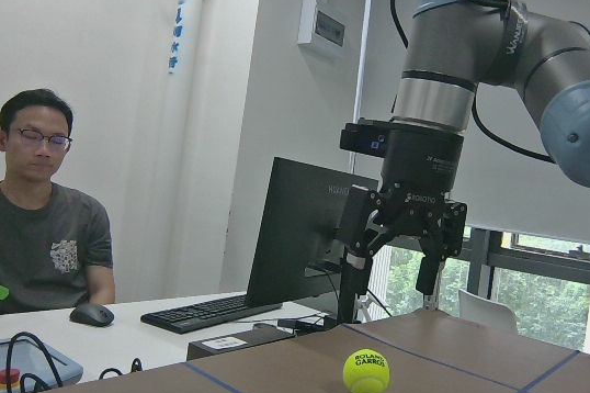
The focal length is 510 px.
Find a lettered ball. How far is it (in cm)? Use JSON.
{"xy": [366, 369], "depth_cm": 72.2}
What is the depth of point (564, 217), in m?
2.481
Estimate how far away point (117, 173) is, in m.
2.656
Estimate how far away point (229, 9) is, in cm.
255.0
